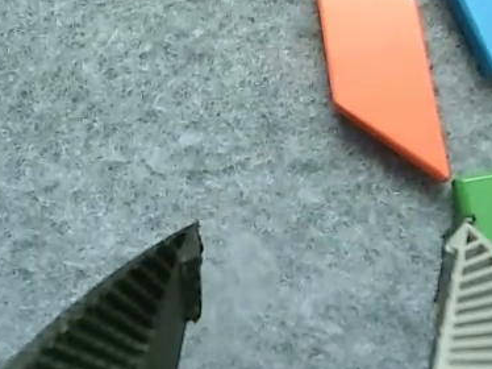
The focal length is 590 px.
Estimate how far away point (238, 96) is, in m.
0.167
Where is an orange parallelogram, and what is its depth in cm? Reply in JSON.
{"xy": [372, 34], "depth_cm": 15.3}
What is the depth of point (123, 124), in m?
0.171
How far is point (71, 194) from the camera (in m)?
0.170
